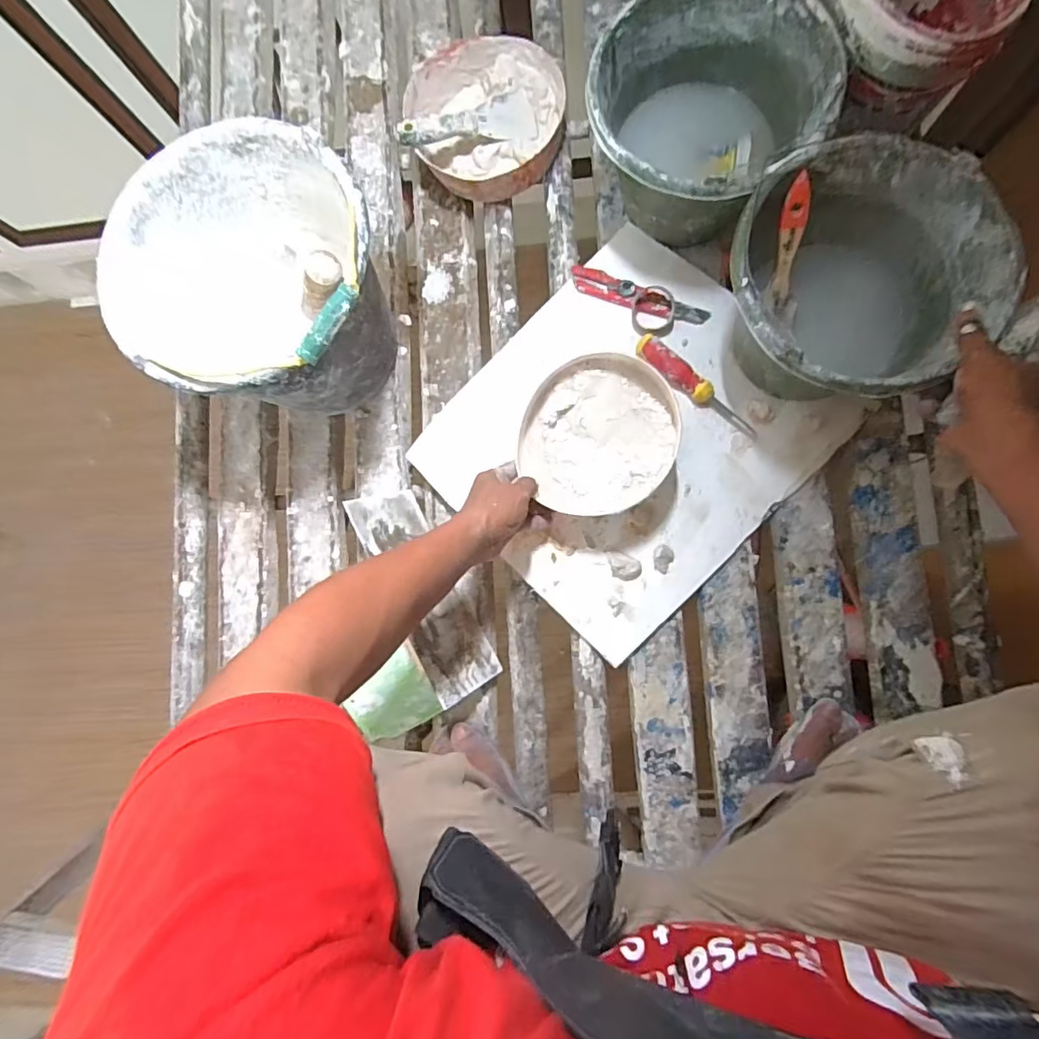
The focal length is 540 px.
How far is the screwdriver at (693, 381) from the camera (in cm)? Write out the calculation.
Edges: (638, 339), (752, 438)
Real size across the line of sight ≈ 18.7 cm
Size in pixels = sqrt((752 - 638)^2 + (438 - 339)^2) = 151 px
Depth = focal length * real size / size in pixels = 540 * 18.7 / 151 = 66.9 cm
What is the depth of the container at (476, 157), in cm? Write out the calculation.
Edges: (488, 35), (488, 204)
Real size across the line of sight ≈ 23.0 cm
Size in pixels = 204 - 35 = 169 px
Depth = focal length * real size / size in pixels = 540 * 23.0 / 169 = 73.5 cm
